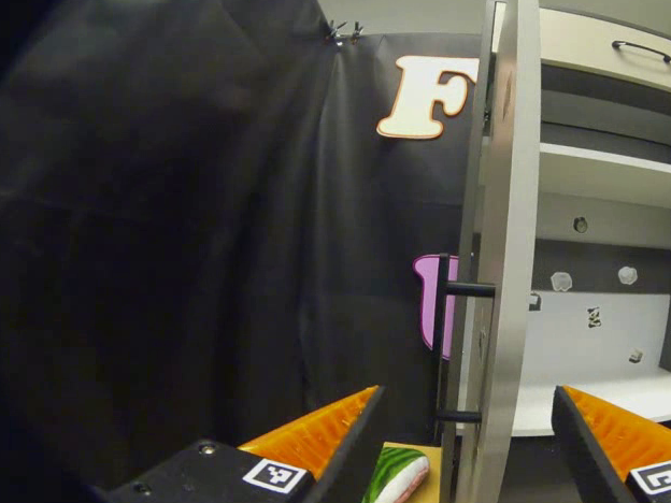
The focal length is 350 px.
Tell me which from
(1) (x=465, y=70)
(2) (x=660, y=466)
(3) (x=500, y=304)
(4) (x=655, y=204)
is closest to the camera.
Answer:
(2) (x=660, y=466)

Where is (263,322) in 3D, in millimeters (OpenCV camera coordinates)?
(-168, 174, 745)

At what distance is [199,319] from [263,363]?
9.72 inches

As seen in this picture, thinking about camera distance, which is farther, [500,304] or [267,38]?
[267,38]

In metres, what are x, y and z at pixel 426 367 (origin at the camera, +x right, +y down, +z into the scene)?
(0.204, 0.325, 0.783)

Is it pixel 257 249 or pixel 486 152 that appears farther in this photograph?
pixel 257 249

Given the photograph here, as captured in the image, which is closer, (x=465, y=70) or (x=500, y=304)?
(x=500, y=304)

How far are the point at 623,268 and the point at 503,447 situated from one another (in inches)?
24.66

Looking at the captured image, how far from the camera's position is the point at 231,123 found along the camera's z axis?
21.89 inches

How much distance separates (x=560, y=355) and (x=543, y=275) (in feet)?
0.674

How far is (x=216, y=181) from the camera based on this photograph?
559 millimetres

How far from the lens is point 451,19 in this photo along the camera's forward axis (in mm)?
814

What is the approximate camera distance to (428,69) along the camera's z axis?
77.3 cm

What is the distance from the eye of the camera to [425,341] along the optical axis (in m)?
0.781

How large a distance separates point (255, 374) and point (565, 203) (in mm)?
769

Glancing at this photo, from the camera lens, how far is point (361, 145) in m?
0.829

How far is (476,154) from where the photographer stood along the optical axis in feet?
1.181

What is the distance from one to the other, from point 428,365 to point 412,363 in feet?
0.132

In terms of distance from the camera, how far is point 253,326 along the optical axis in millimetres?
706

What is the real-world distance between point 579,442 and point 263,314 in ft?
2.336

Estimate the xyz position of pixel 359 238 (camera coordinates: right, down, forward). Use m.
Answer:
(0.058, -0.036, 0.826)

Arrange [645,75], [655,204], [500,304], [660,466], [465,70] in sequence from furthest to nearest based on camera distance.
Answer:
[465,70] → [655,204] → [645,75] → [500,304] → [660,466]

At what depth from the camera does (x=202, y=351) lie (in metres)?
0.553
